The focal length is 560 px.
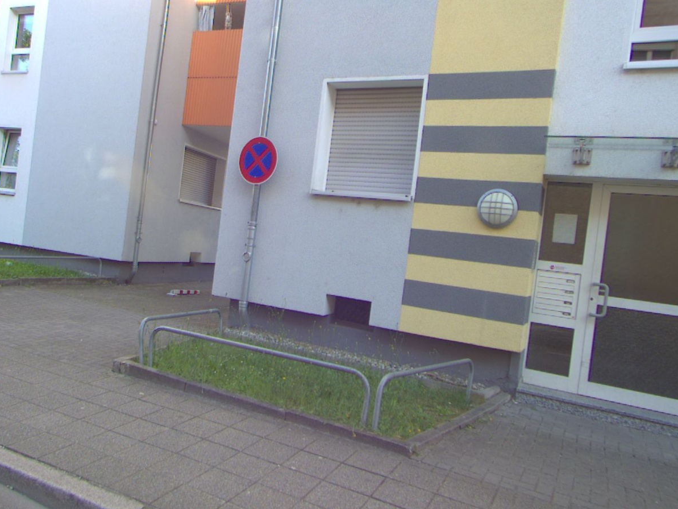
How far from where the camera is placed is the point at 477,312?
6.15m

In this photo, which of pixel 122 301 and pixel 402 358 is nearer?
pixel 402 358

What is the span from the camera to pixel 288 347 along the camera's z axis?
21.5 ft

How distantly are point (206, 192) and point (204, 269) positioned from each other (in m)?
2.01

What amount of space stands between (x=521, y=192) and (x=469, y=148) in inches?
27.5

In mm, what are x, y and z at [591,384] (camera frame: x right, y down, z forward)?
(2547, 1283, 6190)

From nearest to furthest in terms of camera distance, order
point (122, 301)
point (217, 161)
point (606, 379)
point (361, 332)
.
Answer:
point (606, 379), point (361, 332), point (122, 301), point (217, 161)

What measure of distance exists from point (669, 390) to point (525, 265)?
1.75 metres

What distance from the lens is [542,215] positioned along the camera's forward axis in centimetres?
623

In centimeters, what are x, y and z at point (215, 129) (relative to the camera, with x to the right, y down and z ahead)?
(-290, -282, 1286)

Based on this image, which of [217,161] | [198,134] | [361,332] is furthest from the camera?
[217,161]

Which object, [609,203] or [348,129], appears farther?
[348,129]

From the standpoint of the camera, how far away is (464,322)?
624 cm

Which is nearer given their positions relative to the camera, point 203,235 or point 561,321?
point 561,321

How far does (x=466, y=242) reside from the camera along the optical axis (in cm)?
624

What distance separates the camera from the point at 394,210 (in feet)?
21.5

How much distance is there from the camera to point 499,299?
6101mm

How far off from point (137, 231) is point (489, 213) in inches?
315

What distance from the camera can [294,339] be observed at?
709 cm

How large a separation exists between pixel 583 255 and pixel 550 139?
1.22m

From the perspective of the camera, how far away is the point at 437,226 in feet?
20.9

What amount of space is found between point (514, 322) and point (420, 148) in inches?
81.0

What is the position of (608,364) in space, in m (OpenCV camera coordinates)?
(2.69, 1.07, 6.12)
